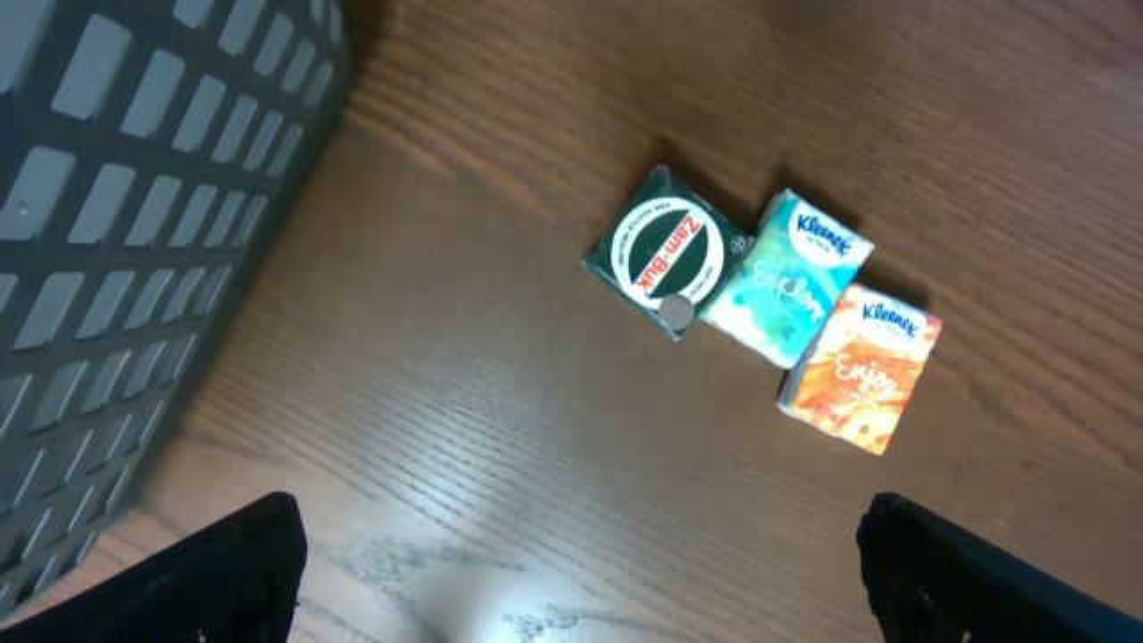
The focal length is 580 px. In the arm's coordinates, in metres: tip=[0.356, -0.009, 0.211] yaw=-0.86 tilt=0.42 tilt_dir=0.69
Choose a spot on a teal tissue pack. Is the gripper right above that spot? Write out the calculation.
Teal tissue pack: at (772, 306)
Where the gripper would land: (569, 371)
Error right in the picture: about 0.097 m
Error up in the picture: about 0.038 m
Picture right, in the arm's axes = (cos(yaw), sin(yaw)) = (cos(-0.86), sin(-0.86)) = (0.652, -0.758)
Picture up, in the arm's axes = (-sin(yaw), cos(yaw)) = (0.758, 0.652)
Move = error right * picture right + error up * picture up = 0.097 * (0.652, -0.758) + 0.038 * (0.758, 0.652) = (0.092, -0.049) m
Target = tip + move = (0.356, -0.009) + (0.092, -0.049) = (0.448, -0.058) m
Distance to move = sqrt(0.092^2 + (-0.049)^2) = 0.104 m
Lined up (within 0.02 m)? 0.104 >= 0.02, so no
